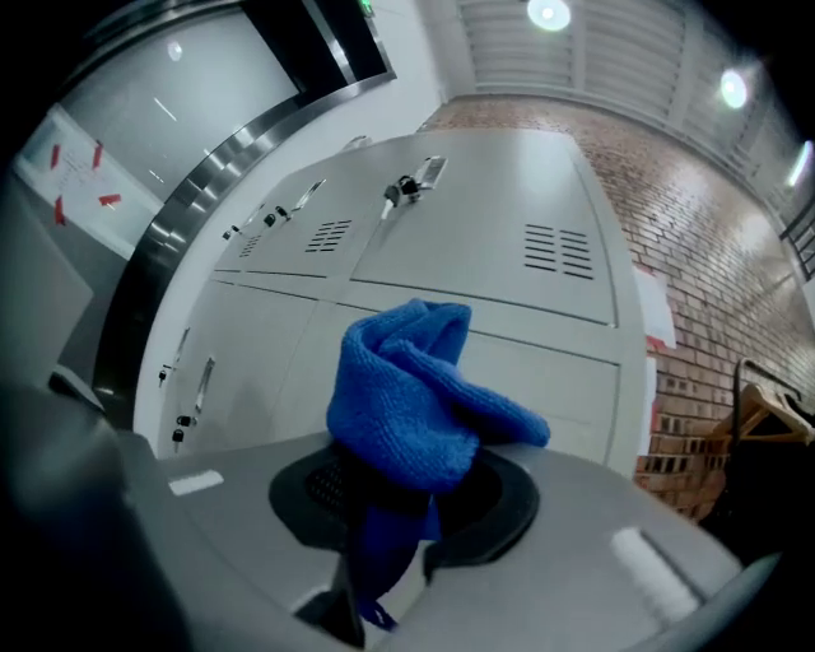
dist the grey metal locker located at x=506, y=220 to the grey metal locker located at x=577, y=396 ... 17.9 cm.
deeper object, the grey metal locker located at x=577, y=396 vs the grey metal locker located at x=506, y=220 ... The grey metal locker located at x=506, y=220.
